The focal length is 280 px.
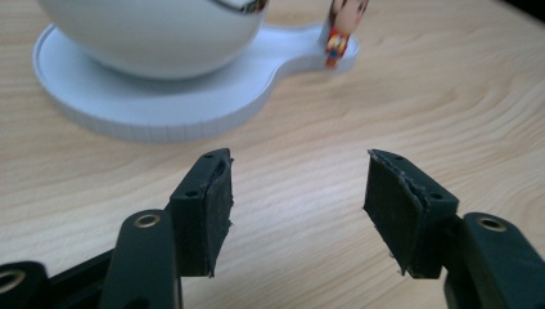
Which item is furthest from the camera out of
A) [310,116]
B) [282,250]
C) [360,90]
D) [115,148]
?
[360,90]

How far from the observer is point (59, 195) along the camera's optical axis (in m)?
0.142

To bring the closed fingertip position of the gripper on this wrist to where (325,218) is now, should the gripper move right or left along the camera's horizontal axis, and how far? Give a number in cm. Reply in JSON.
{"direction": "right", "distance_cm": 2.1}

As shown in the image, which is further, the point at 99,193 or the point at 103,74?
the point at 103,74

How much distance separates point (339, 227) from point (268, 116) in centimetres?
9.4

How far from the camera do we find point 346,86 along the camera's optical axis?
0.810 feet

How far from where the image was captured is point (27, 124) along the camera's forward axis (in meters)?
0.165

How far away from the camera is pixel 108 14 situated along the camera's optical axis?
129 millimetres

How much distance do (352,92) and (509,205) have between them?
0.140m

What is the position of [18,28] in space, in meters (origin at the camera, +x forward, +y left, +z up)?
(0.217, 0.199, 0.098)

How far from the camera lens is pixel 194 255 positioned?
75 mm

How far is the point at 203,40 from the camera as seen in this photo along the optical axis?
150 mm

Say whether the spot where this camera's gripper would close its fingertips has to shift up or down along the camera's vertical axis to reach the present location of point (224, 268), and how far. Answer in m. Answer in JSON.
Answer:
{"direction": "down", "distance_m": 0.047}

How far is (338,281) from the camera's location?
0.140 meters

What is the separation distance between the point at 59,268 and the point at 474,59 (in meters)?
0.423

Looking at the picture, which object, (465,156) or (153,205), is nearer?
(153,205)

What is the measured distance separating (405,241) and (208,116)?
13.5 cm

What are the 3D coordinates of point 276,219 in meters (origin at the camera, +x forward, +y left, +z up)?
(0.156, -0.002, -0.036)

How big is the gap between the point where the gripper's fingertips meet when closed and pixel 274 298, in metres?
0.063

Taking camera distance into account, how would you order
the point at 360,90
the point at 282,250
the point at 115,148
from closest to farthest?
the point at 282,250
the point at 115,148
the point at 360,90

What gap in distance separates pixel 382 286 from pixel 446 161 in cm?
11.9

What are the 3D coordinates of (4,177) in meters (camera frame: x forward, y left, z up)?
(0.143, 0.139, -0.011)

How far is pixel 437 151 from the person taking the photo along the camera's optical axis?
0.215m

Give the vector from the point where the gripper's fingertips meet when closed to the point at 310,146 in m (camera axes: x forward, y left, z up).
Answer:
(0.081, -0.017, 0.013)

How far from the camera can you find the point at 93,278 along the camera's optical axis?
0.063 m

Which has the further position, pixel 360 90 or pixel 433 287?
pixel 360 90

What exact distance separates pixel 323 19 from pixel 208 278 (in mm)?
301
